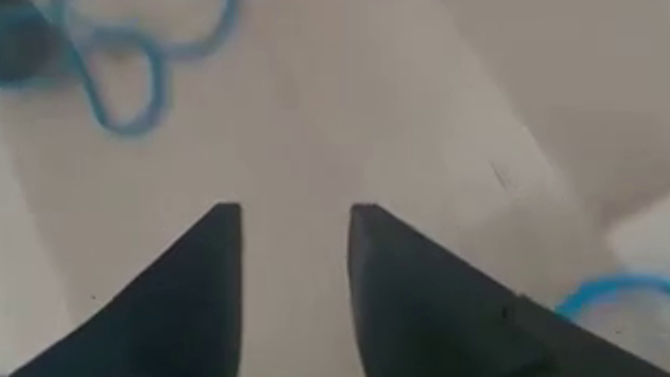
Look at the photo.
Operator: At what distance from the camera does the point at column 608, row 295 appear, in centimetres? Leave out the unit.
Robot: 17.8
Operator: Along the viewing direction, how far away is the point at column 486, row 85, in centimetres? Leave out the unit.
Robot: 19.1
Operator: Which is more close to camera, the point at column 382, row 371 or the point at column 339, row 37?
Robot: point at column 382, row 371
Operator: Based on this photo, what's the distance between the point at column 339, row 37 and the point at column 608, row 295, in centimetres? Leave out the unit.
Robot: 9.5
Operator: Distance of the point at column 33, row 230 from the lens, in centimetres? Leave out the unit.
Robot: 21.7
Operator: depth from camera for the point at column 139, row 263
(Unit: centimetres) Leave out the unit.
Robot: 20.7
